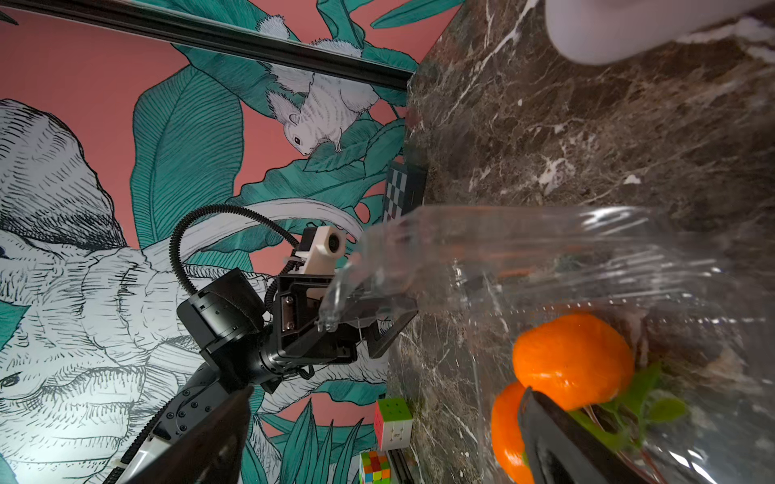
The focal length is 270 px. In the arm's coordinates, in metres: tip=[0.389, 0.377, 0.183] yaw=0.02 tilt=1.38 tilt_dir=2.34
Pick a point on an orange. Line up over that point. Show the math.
Orange: pixel (574, 361)
Spot straight below the gripper: (701, 390)
Error right in the picture: about -0.023 m
Error up in the picture: about 0.011 m
Picture right, in the arm's axes = (cos(yaw), sin(yaw)) = (cos(0.02), sin(0.02)) = (1.000, 0.020)
Picture up, in the arm's axes = (-sin(yaw), cos(yaw)) = (-0.020, 1.000)
Move = error right * picture right + error up * picture up = -0.023 * (1.000, 0.020) + 0.011 * (-0.020, 1.000) = (-0.023, 0.011) m
New position = tip + move = (0.389, 0.377) + (-0.023, 0.011) = (0.366, 0.388) m
Length of the move = sqrt((-0.023)^2 + 0.011^2) = 0.025 m
Lined up to begin with (within 0.02 m)? 0.025 >= 0.02, so no
